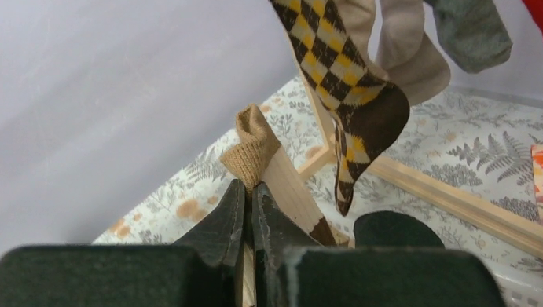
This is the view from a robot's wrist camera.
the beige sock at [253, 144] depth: 140 mm
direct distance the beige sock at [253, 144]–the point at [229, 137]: 640 mm
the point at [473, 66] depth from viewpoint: 404 mm
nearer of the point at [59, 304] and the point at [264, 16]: The point at [59, 304]
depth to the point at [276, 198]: 149 mm
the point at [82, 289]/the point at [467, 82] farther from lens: The point at [467, 82]
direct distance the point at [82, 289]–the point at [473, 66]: 464 mm
